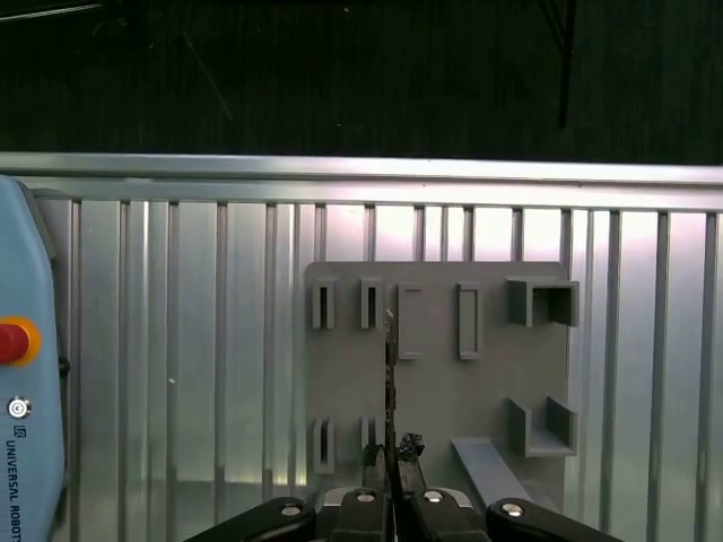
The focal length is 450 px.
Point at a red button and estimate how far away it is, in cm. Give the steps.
Pixel: (14, 338)
Opposite edges: (14, 324), (14, 361)
Size in pixels = 361 - 324 = 37 px
Real size ~ 2.6 cm
Distance = focal length * real size / size in pixels = 450 * 2.6 / 37 = 31.6 cm
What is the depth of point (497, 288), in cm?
35.4
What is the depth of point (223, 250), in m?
0.36
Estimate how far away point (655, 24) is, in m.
1.19
